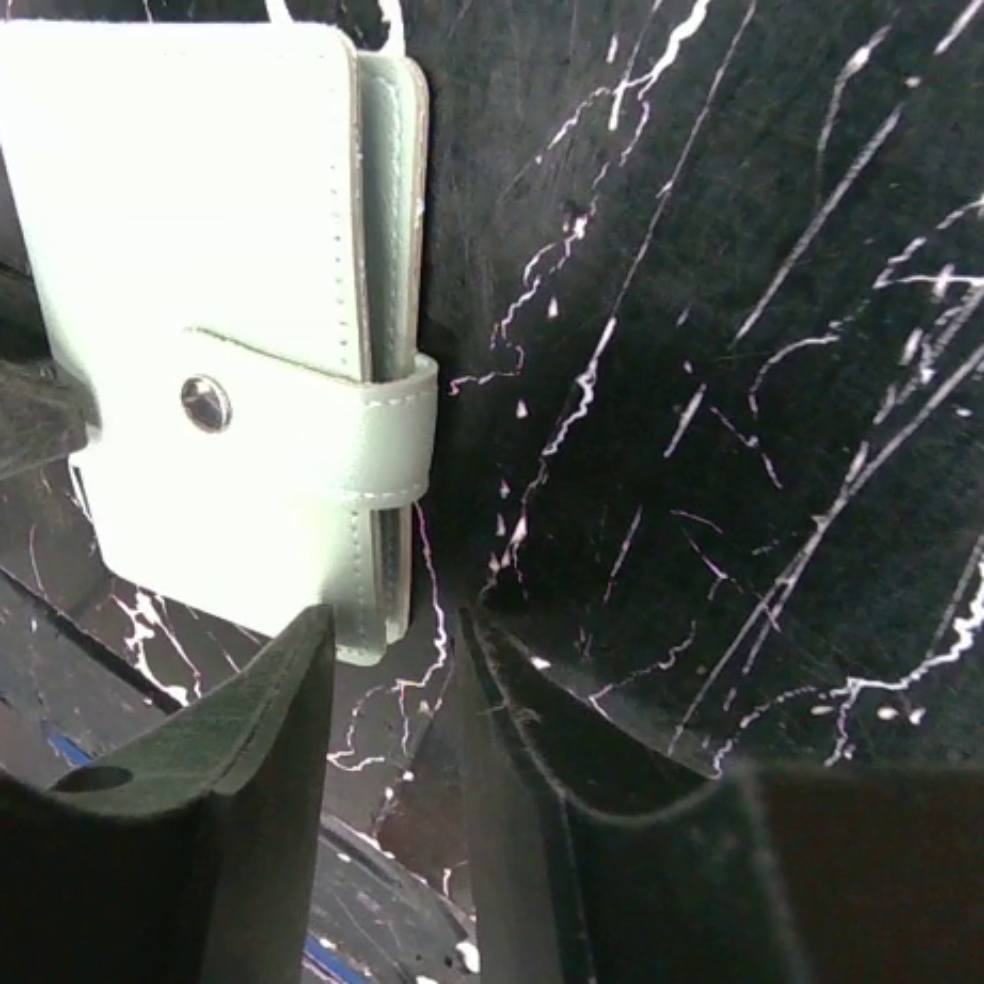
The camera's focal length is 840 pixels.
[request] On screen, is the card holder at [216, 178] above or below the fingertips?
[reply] In the picture, the card holder at [216, 178] is above the fingertips.
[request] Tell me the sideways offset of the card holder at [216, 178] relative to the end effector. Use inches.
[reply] Estimate: 0.9 in to the left.
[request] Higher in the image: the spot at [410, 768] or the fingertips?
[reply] In the image, the fingertips appear higher than the spot at [410, 768].
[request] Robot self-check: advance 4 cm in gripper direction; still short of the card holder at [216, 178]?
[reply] nope
